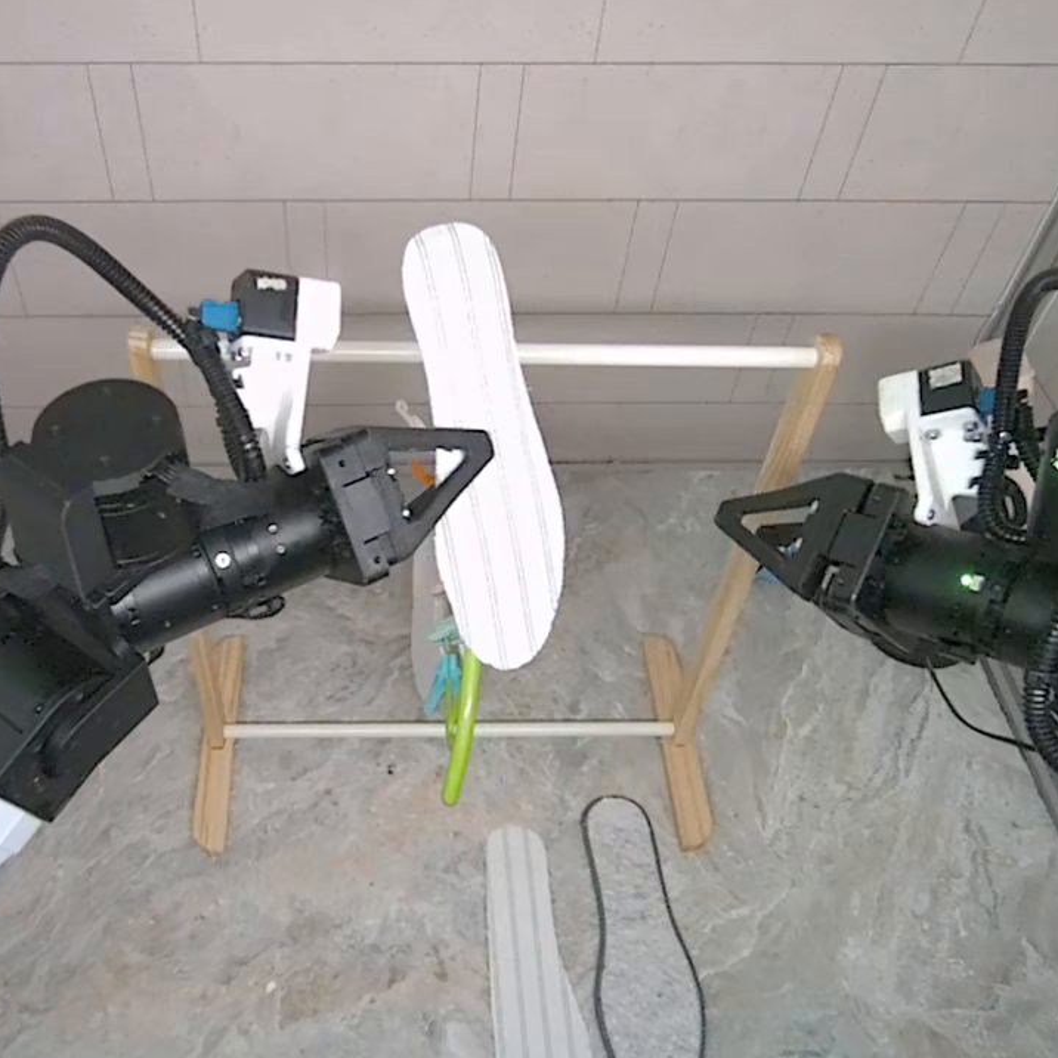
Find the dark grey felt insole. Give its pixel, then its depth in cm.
(652, 992), 85.3 cm
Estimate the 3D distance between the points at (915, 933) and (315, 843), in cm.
49.9
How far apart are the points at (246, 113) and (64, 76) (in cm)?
15.5
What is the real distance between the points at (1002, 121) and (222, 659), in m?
0.852
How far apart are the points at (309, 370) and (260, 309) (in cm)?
3.5
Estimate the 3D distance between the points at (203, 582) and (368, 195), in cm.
64.9
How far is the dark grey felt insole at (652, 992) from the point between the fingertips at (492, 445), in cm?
53.1
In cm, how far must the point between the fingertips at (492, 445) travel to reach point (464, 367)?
4.1
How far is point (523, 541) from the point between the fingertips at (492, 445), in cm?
5.2
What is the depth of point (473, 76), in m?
0.930
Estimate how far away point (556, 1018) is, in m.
0.843
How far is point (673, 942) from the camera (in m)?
0.882
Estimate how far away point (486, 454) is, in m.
0.533
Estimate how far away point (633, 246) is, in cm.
106.4
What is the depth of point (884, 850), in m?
0.941
